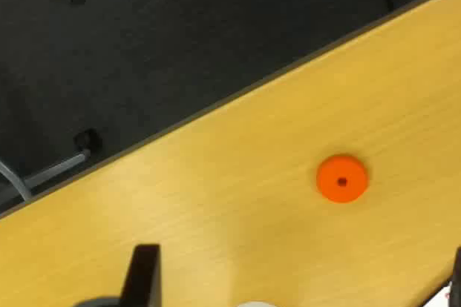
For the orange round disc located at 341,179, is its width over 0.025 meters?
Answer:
Yes.
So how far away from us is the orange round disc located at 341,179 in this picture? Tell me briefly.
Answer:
0.416 meters.
